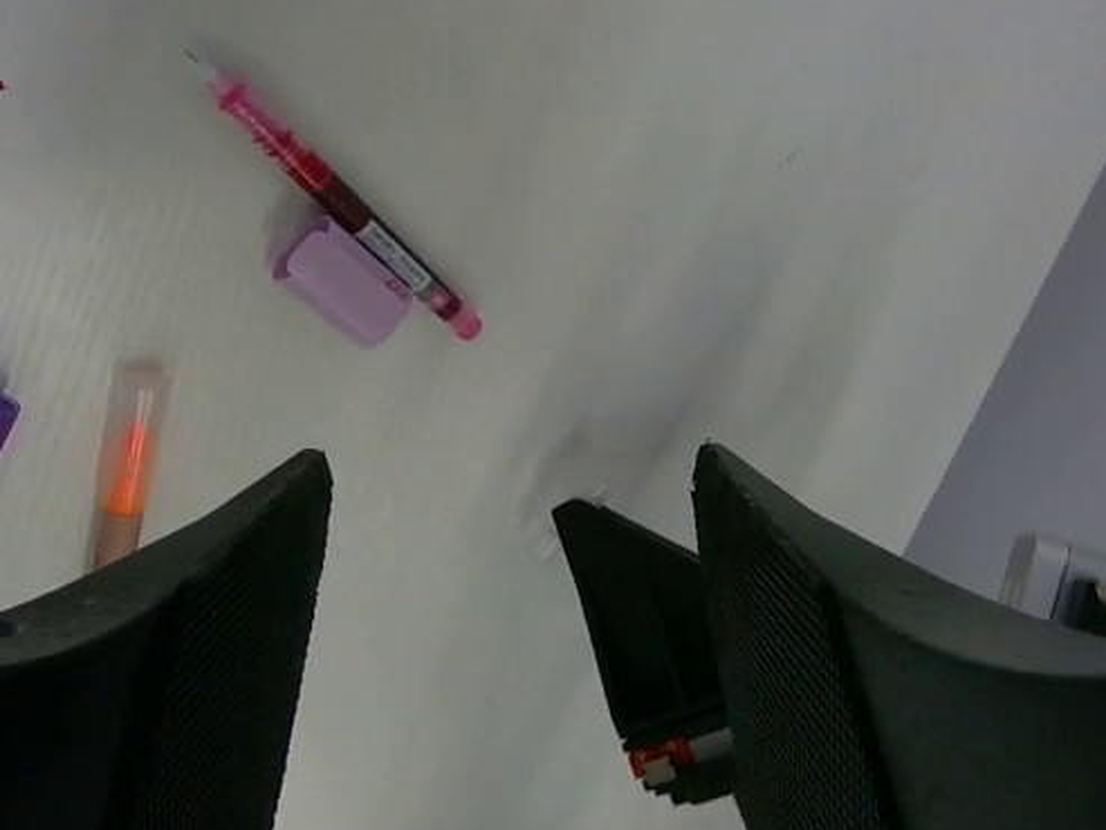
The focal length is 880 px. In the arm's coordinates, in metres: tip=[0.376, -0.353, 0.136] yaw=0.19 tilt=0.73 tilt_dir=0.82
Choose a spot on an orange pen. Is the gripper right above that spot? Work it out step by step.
Orange pen: pixel (140, 382)
Where the gripper would land: (237, 250)
Gap right in the picture ≈ -0.032 m
Gap up in the picture ≈ -0.030 m
Picture right, in the arm's axes = (cos(yaw), sin(yaw)) = (cos(0.19), sin(0.19)) = (0.982, 0.189)
Picture up, in the arm's axes = (-sin(yaw), cos(yaw)) = (-0.189, 0.982)
Move = gap right × picture right + gap up × picture up = -0.032 × (0.982, 0.189) + (-0.030) × (-0.189, 0.982) = (-0.026, -0.036) m
Goal = tip + move = (0.376, -0.353) + (-0.026, -0.036) = (0.350, -0.389) m
Distance to move = √((-0.026)² + (-0.036)²) = 0.044 m
Lined up (within 0.02 m)? 0.044 ≥ 0.02, so no
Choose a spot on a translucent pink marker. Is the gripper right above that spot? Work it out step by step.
Translucent pink marker: pixel (270, 135)
Where the gripper would land: (237, 250)
Gap right in the picture ≈ 0.010 m
Gap up in the picture ≈ 0.032 m
Picture right, in the arm's axes = (cos(yaw), sin(yaw)) = (cos(0.19), sin(0.19)) = (0.982, 0.189)
Picture up, in the arm's axes = (-sin(yaw), cos(yaw)) = (-0.189, 0.982)
Move = gap right × picture right + gap up × picture up = 0.010 × (0.982, 0.189) + 0.032 × (-0.189, 0.982) = (0.004, 0.033) m
Goal = tip + move = (0.376, -0.353) + (0.004, 0.033) = (0.380, -0.320) m
Distance to move = √(0.004² + 0.033²) = 0.033 m
Lined up (within 0.02 m)? 0.033 ≥ 0.02, so no
